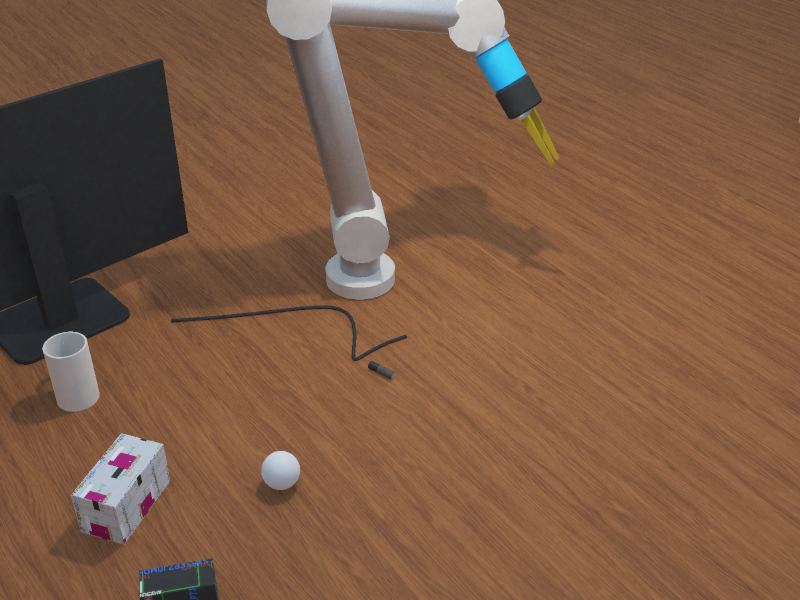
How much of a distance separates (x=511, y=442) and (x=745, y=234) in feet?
2.67

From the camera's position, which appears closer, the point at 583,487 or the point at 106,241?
the point at 583,487

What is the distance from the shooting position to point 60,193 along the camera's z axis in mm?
1692

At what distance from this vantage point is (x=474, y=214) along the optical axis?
2.11 m

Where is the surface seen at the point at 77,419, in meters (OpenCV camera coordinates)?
(-0.519, 0.192, 1.596)

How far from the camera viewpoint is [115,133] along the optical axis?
5.618ft

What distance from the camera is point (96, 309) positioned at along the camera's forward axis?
1.82 metres

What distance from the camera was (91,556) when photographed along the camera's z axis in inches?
54.03

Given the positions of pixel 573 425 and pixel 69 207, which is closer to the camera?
pixel 573 425

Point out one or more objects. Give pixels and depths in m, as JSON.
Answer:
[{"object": "monitor", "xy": [82, 201], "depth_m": 1.728}]

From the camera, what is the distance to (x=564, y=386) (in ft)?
5.45

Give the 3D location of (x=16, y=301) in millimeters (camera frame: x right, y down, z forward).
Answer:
(-667, 3, 1727)

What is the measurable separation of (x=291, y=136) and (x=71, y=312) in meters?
0.82

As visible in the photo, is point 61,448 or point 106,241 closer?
point 61,448

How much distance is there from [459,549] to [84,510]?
20.55 inches

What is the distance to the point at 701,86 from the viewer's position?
2645 millimetres

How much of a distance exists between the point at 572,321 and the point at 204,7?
6.198 feet

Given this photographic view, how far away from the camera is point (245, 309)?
6.027 feet
